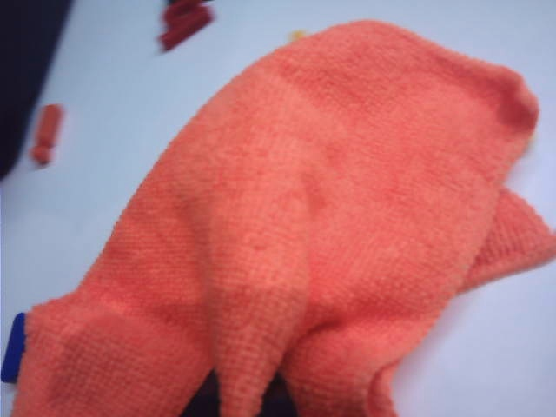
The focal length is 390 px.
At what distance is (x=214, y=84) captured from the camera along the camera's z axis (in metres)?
0.178

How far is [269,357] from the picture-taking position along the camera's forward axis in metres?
0.088

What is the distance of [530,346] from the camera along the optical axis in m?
0.104

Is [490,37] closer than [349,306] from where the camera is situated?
No

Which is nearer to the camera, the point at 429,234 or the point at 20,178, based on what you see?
the point at 429,234

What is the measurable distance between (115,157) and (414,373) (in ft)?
0.466

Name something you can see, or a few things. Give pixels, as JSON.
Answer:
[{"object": "orange cloth", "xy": [329, 216]}]

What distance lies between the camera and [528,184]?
4.90 inches

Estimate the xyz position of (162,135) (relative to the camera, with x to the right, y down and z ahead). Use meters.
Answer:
(-0.053, -0.032, 0.171)

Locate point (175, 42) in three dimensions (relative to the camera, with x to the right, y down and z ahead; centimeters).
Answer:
(-5.4, -8.3, 19.7)

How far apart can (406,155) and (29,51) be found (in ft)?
0.652

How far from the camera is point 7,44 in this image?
188mm

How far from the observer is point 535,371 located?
10.2cm

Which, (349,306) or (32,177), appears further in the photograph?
(32,177)

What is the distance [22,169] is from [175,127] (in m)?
0.075

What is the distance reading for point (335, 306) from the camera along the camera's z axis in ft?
0.327

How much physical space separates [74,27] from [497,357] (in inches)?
10.16

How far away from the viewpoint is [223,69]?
0.181 m
